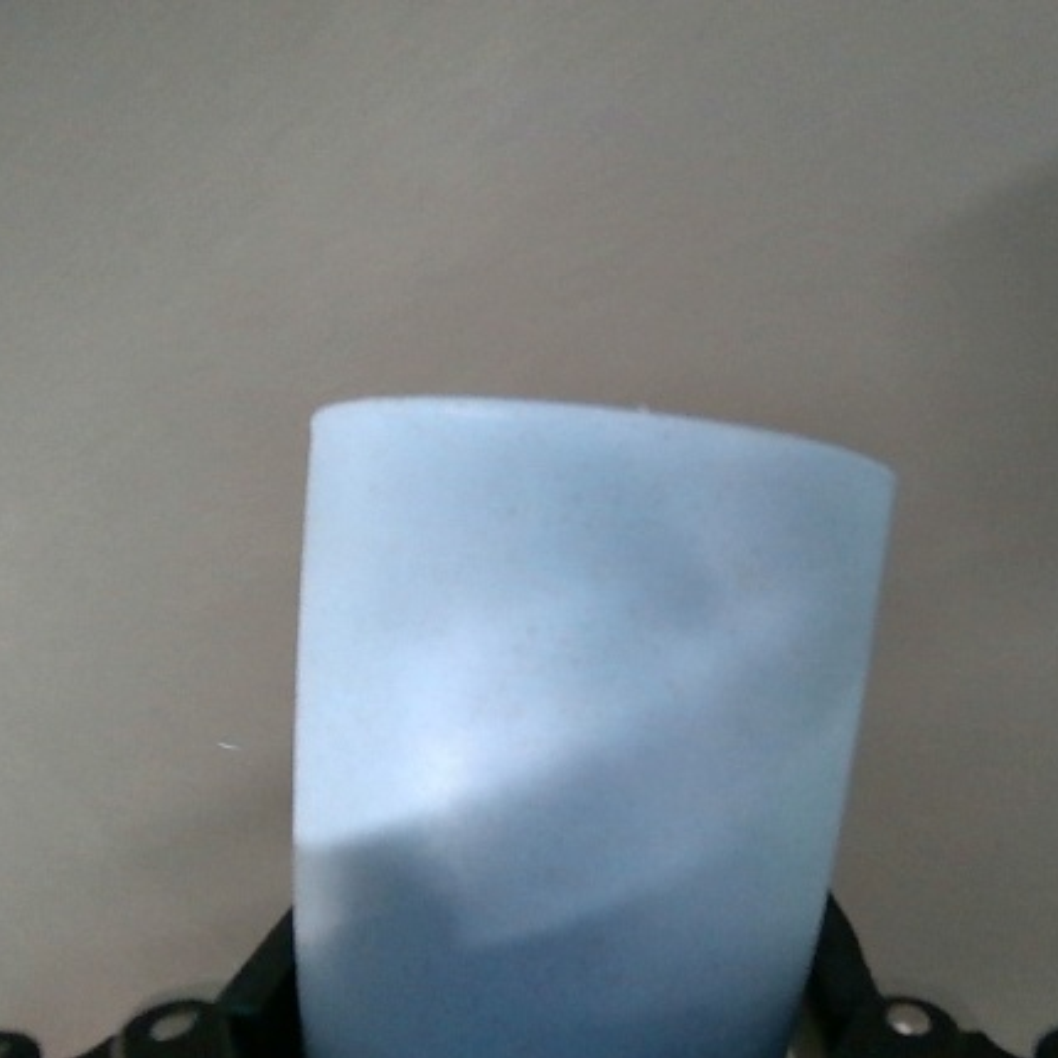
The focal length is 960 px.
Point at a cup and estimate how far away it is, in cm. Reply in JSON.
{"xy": [586, 621], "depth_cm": 8.7}
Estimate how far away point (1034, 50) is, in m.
0.233
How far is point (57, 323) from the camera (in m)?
0.365
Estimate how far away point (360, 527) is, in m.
0.094
